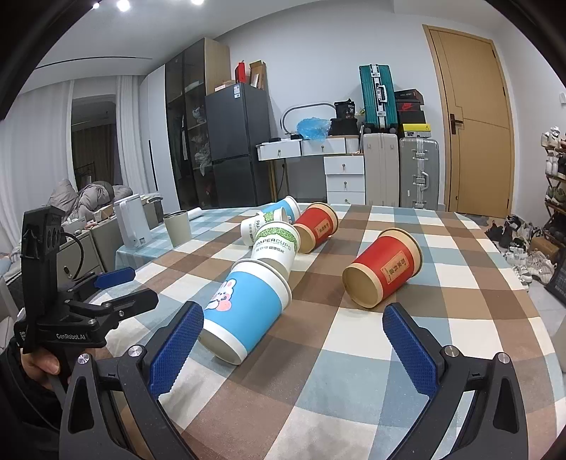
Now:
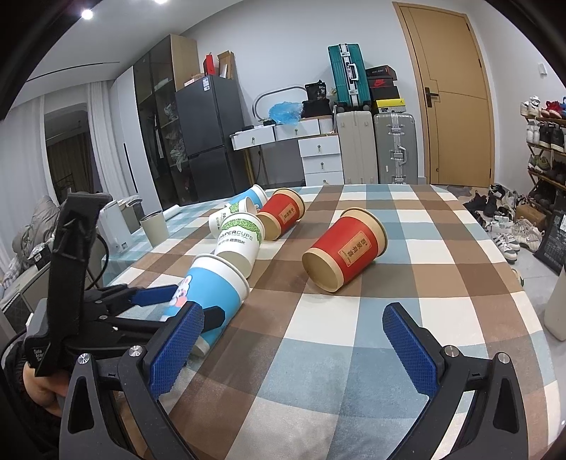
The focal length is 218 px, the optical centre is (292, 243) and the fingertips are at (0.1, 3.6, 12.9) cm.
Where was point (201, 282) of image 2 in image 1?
[245, 287]
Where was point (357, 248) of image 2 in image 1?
[397, 267]
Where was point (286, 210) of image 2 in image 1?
[321, 224]
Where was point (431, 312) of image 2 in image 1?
[460, 332]
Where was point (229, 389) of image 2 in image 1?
[265, 398]
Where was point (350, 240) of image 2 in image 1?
[392, 258]
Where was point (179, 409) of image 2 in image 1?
[206, 415]
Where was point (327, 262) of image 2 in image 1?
[370, 278]
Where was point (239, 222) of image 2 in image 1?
[278, 230]
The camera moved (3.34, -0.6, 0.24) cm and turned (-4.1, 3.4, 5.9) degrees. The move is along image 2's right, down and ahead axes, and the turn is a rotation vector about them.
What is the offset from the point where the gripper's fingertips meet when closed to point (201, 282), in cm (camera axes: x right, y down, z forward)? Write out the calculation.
Match in image 1: (245, 287)
Lens distortion: too large to triangulate
Depth by eye ≈ 18.1 cm
Right of the camera ≈ -8.2 cm
Down from the camera ≈ 3.5 cm
Offset = (right, down, depth) - fingertips = (-8.2, 3.5, 18.1) - (0.1, 3.6, 12.9) = (-8.3, -0.1, 5.2) cm
Is that point where the fingertips would close? no
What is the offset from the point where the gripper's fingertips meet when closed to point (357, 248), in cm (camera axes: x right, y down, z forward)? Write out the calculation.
Match in image 1: (397, 267)
Lens distortion: too large to triangulate
Depth by eye ≈ 22.2 cm
Right of the camera ≈ 6.8 cm
Down from the camera ≈ 0.5 cm
Offset = (right, down, depth) - fingertips = (6.8, 0.5, 22.2) - (0.1, 3.6, 12.9) = (6.7, -3.1, 9.3) cm
Is that point where the fingertips would close? no
